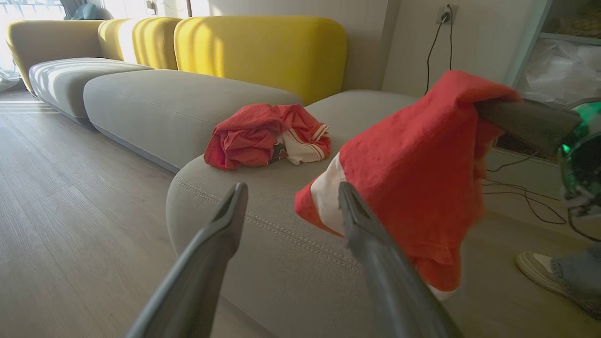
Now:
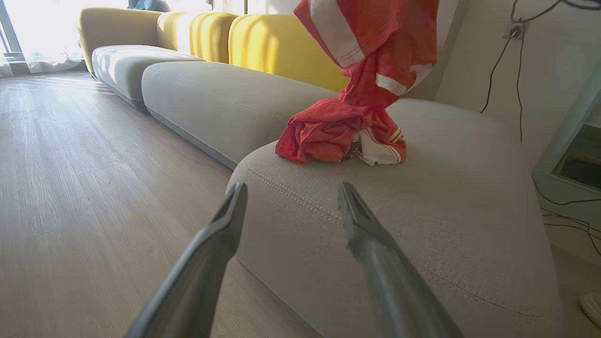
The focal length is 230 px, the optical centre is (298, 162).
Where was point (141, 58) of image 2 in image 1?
[81, 73]
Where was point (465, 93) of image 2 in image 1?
[408, 79]
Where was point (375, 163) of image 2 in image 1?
[300, 162]
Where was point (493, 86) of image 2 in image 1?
[431, 70]
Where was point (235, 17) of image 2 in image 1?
[178, 21]
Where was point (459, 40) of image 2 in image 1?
[397, 29]
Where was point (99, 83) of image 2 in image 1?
[41, 103]
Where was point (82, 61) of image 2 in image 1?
[20, 80]
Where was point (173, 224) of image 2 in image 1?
[127, 243]
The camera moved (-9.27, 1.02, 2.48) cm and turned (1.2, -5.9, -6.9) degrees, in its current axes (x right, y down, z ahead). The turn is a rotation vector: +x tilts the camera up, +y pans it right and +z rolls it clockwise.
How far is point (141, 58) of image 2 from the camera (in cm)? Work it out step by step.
Same point in image 1: (81, 73)
Lens distortion: too large to triangulate
Estimated depth ≈ 142.2 cm
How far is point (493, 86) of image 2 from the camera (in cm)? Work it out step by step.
Same point in image 1: (431, 70)
Lens distortion: too large to triangulate
Estimated depth ≈ 114.6 cm
